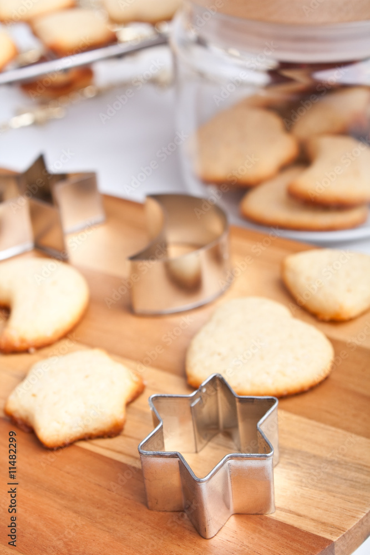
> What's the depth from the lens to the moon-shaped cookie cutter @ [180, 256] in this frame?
Approx. 43.5 centimetres.
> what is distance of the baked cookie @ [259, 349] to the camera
Approx. 38.7 centimetres.
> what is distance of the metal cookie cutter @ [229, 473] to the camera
Approx. 33.8 centimetres.
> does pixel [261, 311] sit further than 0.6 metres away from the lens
No.
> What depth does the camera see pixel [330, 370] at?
Approx. 38.6 centimetres.
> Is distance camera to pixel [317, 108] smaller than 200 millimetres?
No.
